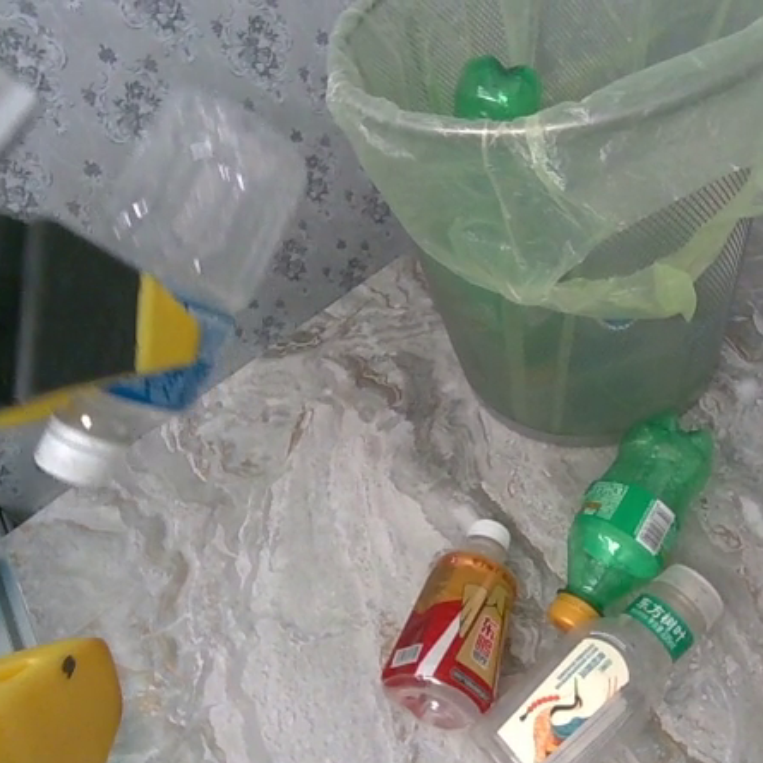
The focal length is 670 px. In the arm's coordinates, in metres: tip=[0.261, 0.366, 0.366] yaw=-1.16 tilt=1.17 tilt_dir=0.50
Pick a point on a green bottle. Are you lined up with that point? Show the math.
Green bottle: pixel (626, 527)
Where the gripper would land, going straight down: below the picture
Gap right in the picture ≈ 0.054 m
Gap up in the picture ≈ 0.179 m
Picture right, in the arm's axes = (cos(yaw), sin(yaw)) = (cos(-1.16), sin(-1.16)) = (0.399, -0.917)
Picture up, in the arm's axes = (-sin(yaw), cos(yaw)) = (0.917, 0.399)
Move = gap right · picture right + gap up · picture up = 0.054 · (0.399, -0.917) + 0.179 · (0.917, 0.399) = (0.186, 0.022) m
Goal = tip + move = (0.261, 0.366) + (0.186, 0.022) = (0.447, 0.388) m
Distance to move = √(0.186² + 0.022²) = 0.187 m
Lined up (within 0.02 m)? 0.187 ≥ 0.02, so no
